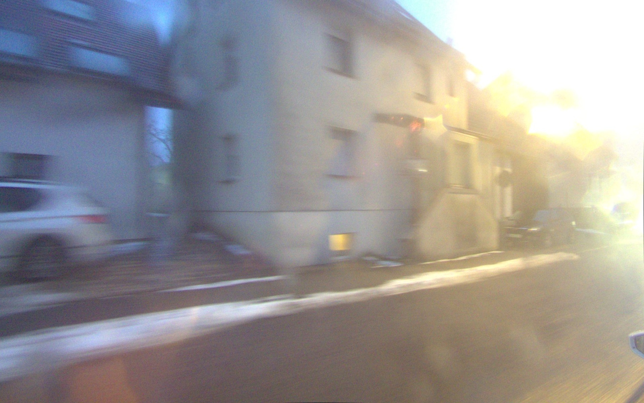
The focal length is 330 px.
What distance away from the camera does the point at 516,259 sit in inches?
367

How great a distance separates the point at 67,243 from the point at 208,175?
5.34 meters

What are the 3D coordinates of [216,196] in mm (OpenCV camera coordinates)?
(-3325, -218, 10175)

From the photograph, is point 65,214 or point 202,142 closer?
point 65,214

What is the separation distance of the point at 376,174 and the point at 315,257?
3.13m

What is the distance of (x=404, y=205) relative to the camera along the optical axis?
1054cm

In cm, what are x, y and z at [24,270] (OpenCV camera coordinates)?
(-490, 104, 540)

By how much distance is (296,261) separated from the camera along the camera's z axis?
797cm

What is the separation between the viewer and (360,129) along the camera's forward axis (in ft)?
30.6

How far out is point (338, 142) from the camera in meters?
9.17

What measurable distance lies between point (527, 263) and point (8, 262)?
36.8 ft

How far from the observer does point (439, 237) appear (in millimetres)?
9372

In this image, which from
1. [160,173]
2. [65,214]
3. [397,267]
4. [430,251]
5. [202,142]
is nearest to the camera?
[65,214]

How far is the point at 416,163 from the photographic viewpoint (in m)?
8.57

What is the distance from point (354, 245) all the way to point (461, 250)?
3.47m

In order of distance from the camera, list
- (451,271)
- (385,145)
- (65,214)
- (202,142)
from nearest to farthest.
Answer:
1. (65,214)
2. (451,271)
3. (385,145)
4. (202,142)

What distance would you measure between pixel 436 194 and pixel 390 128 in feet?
8.08

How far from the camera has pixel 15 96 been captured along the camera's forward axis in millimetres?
7212

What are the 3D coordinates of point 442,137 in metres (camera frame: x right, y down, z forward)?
(3.47, -1.87, 9.67)

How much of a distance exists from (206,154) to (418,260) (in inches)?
289

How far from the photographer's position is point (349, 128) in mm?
9127

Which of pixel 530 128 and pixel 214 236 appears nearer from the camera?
pixel 214 236

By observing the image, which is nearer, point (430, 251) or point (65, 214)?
point (65, 214)
